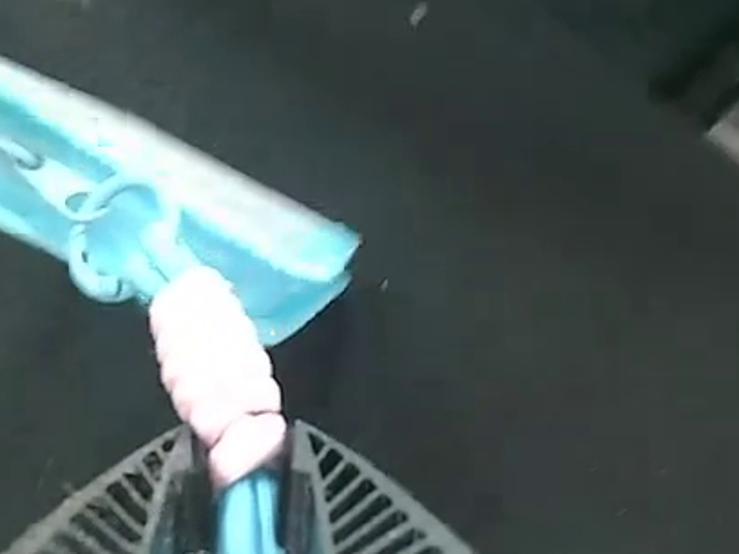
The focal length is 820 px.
Guess how far the point at (134, 402) is from the lens.
(A) 0.601 meters (B) 0.307 meters
Answer: (B)
Which is farther away in this picture, the point at (308, 379) or the point at (335, 553)?
(A) the point at (335, 553) (B) the point at (308, 379)
Answer: (B)
depth of the point at (453, 437)
(A) 0.329 meters (B) 0.174 meters (C) 0.619 meters (D) 1.168 meters
Answer: (A)
Please estimate how far the point at (453, 437) lies from the point at (134, 402).
(A) 0.076 meters (B) 0.126 meters (C) 0.028 meters (D) 0.046 meters
Answer: (B)
Checking: how far is the point at (102, 102) from my camera right now?
(A) 0.586 meters (B) 0.368 meters
Answer: (B)
